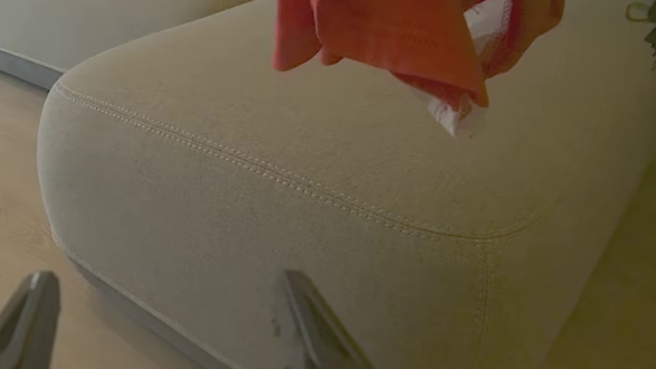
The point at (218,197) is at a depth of 48 cm.
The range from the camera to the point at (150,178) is 52 cm.
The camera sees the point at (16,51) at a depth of 129 cm.
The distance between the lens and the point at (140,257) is 57 cm.
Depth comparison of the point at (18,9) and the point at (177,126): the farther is the point at (18,9).
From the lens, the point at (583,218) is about 51 cm away.
